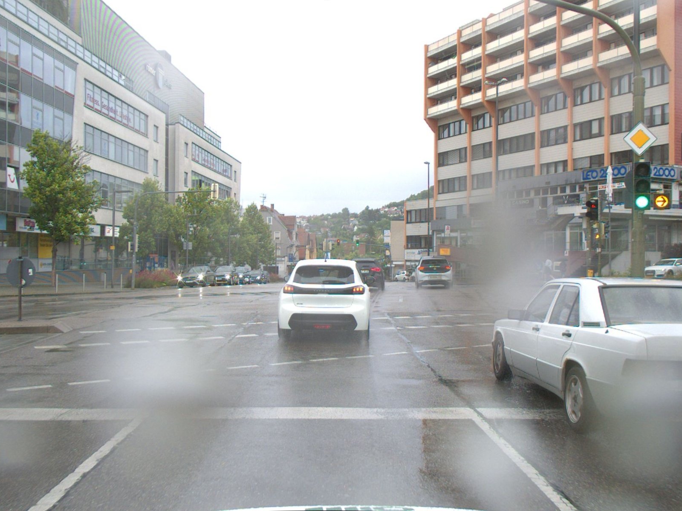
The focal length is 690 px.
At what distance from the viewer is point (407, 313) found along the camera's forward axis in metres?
18.7

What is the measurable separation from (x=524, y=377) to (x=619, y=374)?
106 inches

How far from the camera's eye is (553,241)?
235 feet

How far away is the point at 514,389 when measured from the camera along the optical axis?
8166 millimetres

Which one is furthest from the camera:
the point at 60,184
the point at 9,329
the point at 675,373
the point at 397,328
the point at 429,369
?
the point at 60,184

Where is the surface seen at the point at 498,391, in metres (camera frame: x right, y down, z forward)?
(1.84, 1.52, 8.09)

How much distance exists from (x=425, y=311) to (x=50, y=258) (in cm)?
4295

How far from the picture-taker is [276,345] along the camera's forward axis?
1160 cm

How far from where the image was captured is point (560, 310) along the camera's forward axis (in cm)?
717

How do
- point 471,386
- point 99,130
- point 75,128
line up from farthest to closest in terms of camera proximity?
point 99,130 > point 75,128 > point 471,386

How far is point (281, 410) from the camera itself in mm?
11513

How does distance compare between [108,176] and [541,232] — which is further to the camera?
[541,232]

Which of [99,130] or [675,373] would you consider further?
[99,130]

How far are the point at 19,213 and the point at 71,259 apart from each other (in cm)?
1233

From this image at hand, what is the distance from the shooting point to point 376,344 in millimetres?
11846

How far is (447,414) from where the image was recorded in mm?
6871

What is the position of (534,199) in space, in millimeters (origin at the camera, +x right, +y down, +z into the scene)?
(20620, -5676, 73790)

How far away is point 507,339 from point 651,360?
357 cm

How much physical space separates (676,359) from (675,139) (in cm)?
6850

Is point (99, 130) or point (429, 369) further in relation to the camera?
point (99, 130)

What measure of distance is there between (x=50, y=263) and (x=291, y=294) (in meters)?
47.7

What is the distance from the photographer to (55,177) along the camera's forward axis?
1783 inches

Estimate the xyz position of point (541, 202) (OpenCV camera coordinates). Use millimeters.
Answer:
(21276, -5393, 73626)
